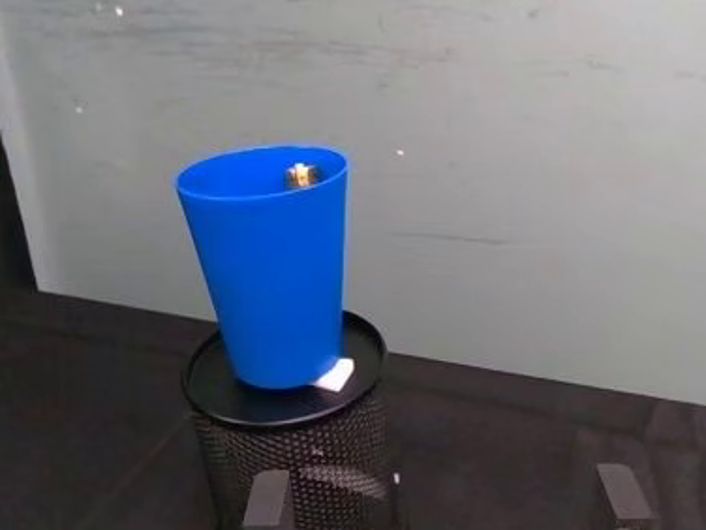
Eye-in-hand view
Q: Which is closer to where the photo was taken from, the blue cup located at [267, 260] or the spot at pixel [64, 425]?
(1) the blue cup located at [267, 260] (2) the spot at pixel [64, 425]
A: (1)
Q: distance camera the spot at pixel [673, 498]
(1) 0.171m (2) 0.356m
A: (2)
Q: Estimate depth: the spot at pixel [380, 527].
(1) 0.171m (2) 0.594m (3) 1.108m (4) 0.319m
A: (4)
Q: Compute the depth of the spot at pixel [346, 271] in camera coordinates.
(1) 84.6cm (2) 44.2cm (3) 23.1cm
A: (1)
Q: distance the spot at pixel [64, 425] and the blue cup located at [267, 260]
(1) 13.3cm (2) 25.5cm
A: (2)
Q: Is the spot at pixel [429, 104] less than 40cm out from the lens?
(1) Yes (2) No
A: (2)
